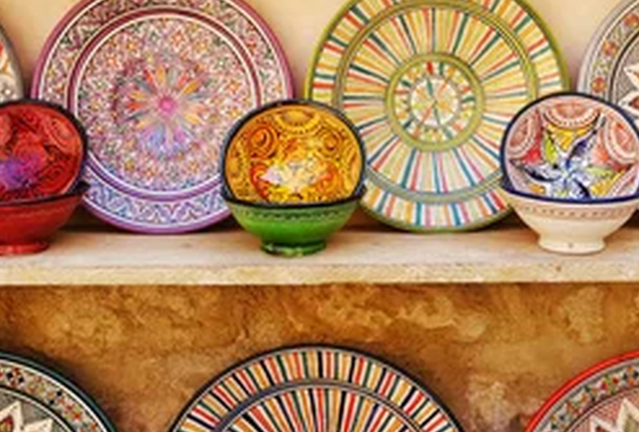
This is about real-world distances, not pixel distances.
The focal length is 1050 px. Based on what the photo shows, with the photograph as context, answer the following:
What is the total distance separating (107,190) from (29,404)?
0.35m

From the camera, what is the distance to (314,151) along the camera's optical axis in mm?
1463

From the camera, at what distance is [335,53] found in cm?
156

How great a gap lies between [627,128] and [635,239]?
0.16m

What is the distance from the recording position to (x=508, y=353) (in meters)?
1.66

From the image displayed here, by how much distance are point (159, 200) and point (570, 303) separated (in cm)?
65

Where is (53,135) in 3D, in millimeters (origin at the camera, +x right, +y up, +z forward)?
(-371, 113, 1487)

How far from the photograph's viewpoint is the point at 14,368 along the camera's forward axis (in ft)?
5.34

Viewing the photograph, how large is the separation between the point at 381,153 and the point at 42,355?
24.5 inches

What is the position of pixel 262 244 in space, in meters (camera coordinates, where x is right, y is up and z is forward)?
(-0.08, -0.04, 1.44)

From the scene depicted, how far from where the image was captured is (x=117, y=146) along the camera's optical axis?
5.19 feet

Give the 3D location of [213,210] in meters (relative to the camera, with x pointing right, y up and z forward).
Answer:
(-0.15, 0.01, 1.56)

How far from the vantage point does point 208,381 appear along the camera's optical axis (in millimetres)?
1659

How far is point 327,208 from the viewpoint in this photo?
137 cm

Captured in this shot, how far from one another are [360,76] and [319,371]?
452 millimetres

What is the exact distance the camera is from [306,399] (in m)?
1.62

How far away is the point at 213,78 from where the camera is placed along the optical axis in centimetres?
158

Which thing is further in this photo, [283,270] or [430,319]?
[430,319]

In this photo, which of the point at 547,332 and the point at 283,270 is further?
the point at 547,332

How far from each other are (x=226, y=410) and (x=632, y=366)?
62cm
